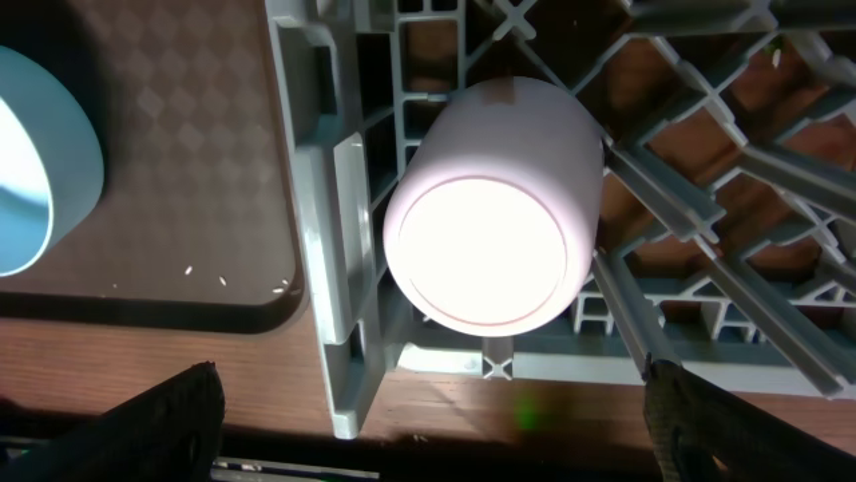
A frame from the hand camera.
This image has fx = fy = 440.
Question: the white cup at <495, 208> how wide
Measure in cm.
Answer: 5.3

Question: How far does the light blue cup at <51, 161> sit from the white cup at <495, 208> (cm)?
Answer: 20.4

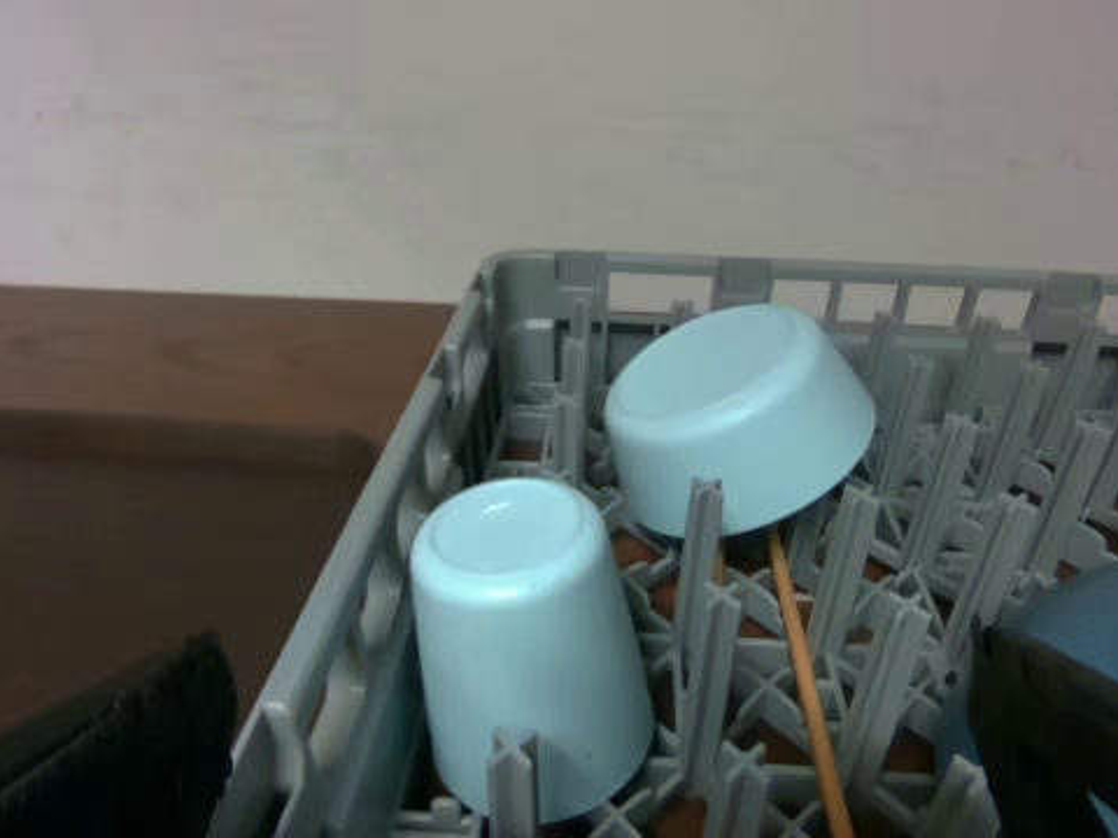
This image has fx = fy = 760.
Question: the white bowl at <739, 403> how wide
Measure in cm.
Answer: 10.2

Question: How far does the white bowl at <739, 403> sit from the white cup at <532, 664> (cm)?
Answer: 12.8

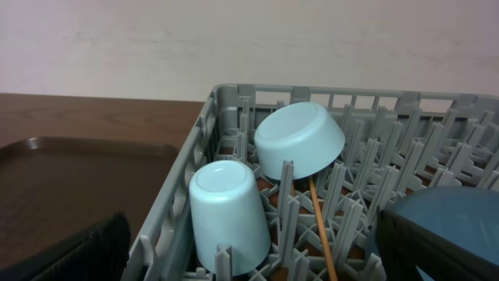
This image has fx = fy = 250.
Question: How far does the white cup at <229, 221> sit from the white bowl at <299, 135> (cm)?
Answer: 12.7

